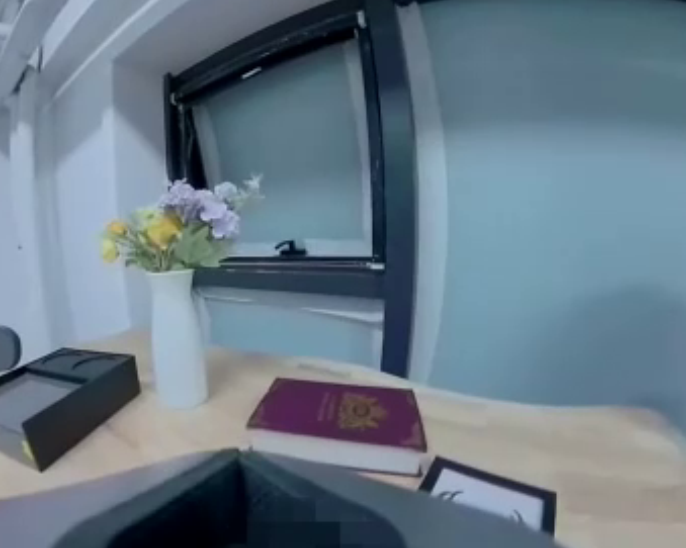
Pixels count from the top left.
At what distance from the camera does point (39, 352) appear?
~103.5 cm
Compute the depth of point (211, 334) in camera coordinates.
~127.8 cm
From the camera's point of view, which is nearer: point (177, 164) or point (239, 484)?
point (239, 484)
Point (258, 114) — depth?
~113.1 cm
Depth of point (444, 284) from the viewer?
~94.0 cm
